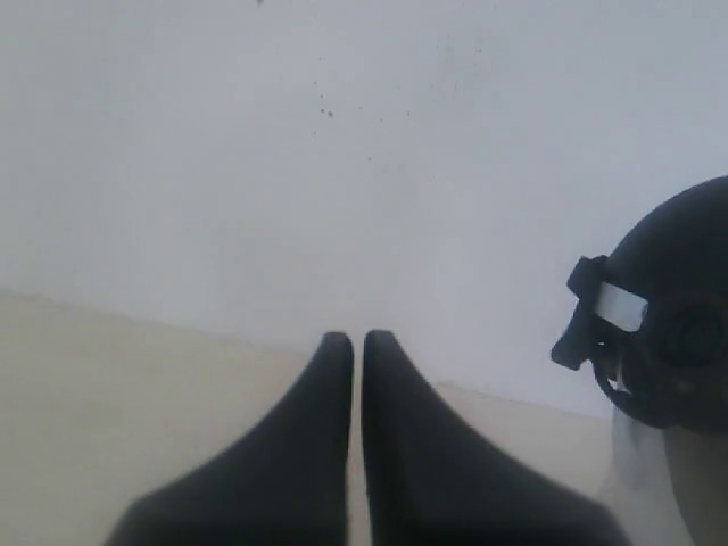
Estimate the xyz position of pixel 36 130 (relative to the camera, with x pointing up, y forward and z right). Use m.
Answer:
(0.129, 0.620, -0.356)

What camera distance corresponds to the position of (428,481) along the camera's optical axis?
62mm

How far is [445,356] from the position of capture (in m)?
0.782

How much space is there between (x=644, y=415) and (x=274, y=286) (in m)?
0.505

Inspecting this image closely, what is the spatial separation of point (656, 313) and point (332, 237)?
0.455 metres

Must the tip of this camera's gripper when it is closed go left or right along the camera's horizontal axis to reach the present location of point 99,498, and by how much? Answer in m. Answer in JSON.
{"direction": "left", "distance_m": 0.204}

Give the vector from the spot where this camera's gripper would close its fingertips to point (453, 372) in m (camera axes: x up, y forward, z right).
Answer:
(-0.145, 0.673, 0.127)

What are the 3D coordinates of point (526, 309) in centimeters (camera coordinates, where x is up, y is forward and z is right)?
(-8.5, 76.8, 22.4)

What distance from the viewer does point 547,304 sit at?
768 millimetres

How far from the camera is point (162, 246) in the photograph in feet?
2.229

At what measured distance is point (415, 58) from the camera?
640 mm

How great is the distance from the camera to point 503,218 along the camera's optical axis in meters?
0.719

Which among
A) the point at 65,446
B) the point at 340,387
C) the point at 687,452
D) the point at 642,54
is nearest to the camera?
the point at 340,387

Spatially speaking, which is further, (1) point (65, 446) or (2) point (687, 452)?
(1) point (65, 446)

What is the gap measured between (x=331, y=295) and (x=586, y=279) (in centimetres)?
41.3

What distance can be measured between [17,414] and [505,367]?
0.589 metres

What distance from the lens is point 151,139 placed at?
0.637 metres

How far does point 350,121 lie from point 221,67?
155 mm

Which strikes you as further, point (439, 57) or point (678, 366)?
point (439, 57)

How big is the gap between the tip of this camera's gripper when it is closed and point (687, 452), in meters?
0.219

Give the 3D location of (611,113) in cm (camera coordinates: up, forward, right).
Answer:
(16.2, 68.1, 30.1)

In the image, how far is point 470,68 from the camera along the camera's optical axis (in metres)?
0.649

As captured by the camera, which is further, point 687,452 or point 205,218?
point 205,218

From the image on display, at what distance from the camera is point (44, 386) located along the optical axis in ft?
1.769

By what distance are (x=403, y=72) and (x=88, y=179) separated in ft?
1.247

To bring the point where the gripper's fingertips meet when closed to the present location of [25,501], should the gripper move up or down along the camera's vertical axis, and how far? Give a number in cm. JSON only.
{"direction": "down", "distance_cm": 15.4}

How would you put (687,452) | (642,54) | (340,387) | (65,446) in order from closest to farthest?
(340,387)
(687,452)
(65,446)
(642,54)
